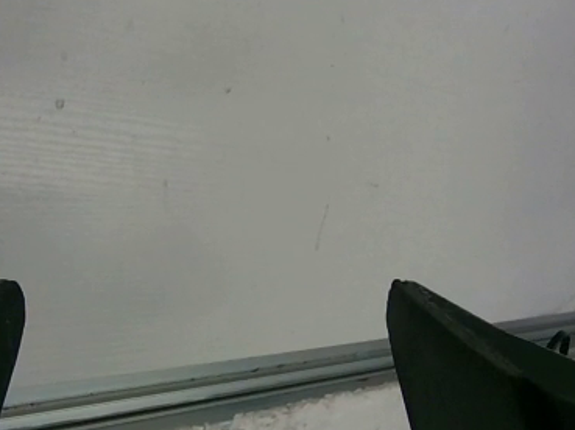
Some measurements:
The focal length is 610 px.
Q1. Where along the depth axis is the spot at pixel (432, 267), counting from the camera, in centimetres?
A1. Approximately 46 centimetres.

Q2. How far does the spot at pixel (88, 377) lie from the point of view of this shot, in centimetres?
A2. 32 centimetres from the camera.

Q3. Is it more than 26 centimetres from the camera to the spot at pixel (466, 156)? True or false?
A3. true

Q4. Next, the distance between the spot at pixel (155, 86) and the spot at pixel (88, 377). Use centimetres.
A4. About 16 centimetres.

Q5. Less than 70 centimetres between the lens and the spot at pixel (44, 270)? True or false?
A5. true

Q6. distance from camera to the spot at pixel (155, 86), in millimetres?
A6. About 282 millimetres from the camera.

